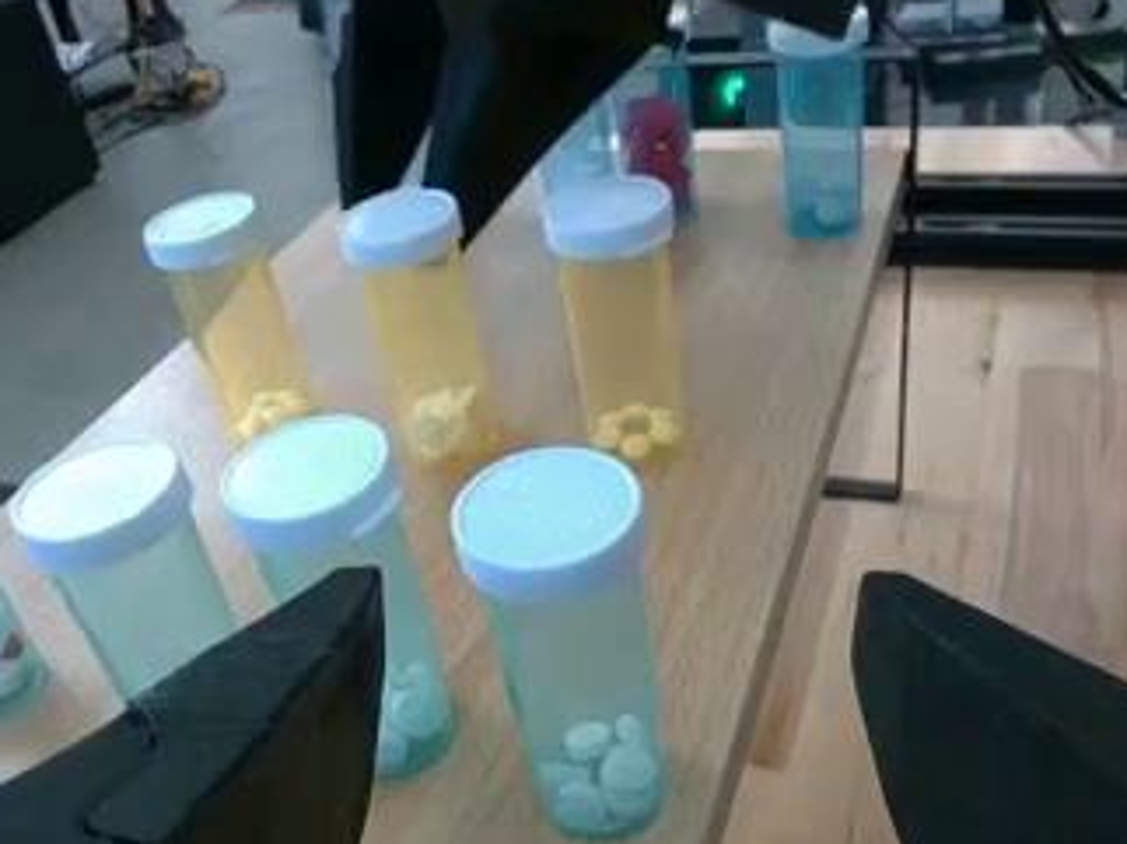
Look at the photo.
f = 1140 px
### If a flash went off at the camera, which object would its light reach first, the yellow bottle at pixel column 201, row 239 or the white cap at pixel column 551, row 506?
the white cap

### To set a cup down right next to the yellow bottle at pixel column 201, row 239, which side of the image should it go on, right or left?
left

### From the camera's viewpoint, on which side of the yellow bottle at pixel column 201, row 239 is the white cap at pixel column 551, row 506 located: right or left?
right

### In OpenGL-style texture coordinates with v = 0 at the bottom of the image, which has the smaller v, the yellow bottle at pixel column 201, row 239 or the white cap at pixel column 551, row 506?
the white cap

